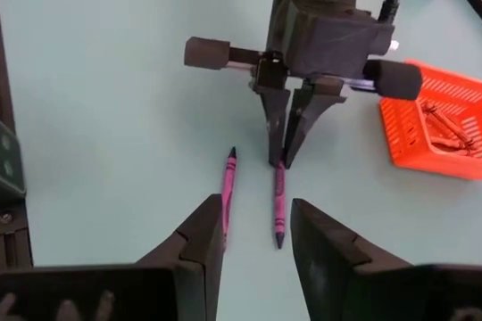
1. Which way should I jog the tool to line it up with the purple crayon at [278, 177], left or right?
right
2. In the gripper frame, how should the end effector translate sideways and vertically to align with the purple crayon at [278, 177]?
right 30 millimetres; down 51 millimetres
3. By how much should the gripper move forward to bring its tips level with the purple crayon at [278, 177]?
about 145 millimetres
